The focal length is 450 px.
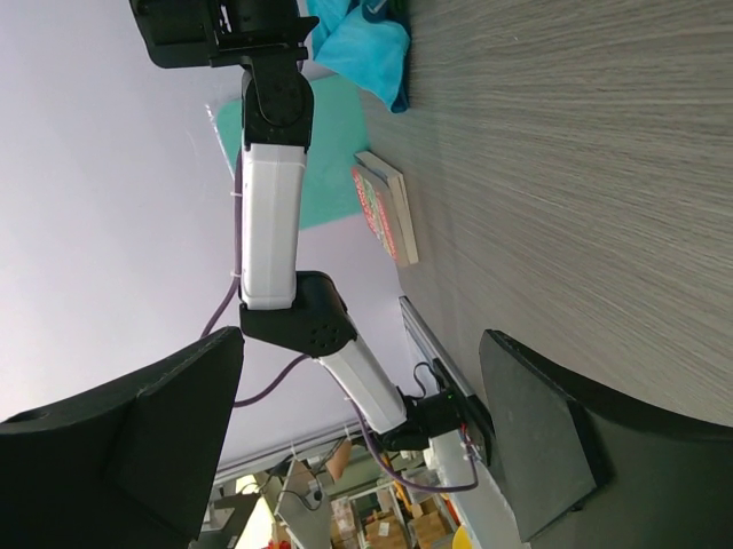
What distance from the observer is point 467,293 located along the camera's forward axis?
0.53m

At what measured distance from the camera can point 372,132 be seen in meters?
0.74

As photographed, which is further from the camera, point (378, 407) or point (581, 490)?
point (378, 407)

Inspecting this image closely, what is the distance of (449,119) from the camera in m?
0.42

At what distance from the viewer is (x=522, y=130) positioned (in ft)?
1.01

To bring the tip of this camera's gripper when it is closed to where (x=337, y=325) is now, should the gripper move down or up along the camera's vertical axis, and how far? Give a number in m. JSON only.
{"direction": "down", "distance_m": 0.039}

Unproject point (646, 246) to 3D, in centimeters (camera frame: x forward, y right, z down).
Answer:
(22.9, 14.3, -1.4)

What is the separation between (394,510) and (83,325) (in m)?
3.23

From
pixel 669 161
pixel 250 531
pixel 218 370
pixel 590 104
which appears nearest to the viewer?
pixel 218 370

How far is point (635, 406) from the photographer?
80 millimetres

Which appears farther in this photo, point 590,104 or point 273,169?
point 273,169

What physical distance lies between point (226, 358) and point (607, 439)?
0.09 metres

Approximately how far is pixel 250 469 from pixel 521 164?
955 mm

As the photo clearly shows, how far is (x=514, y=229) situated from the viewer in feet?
1.20

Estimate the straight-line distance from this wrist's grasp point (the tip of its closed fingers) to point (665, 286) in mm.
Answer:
171

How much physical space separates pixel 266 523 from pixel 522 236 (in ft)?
3.19

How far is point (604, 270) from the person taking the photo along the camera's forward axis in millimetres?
269

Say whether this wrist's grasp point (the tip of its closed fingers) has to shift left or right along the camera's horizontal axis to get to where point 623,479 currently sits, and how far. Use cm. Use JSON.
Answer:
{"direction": "right", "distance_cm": 3.8}

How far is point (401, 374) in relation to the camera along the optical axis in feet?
3.49

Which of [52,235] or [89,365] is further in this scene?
[89,365]

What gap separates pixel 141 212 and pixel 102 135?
0.14 metres

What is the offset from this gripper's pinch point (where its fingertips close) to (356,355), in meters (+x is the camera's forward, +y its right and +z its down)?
(0.408, -0.011, 0.083)

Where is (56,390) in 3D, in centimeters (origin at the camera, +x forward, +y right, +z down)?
(87.7, -61.6, 23.0)

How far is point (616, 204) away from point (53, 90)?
80.0cm

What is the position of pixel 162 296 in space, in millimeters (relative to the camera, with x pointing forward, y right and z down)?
(853, -394, 43)

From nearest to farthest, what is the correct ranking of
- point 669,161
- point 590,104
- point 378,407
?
point 669,161 → point 590,104 → point 378,407

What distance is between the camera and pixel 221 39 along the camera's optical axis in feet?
1.10
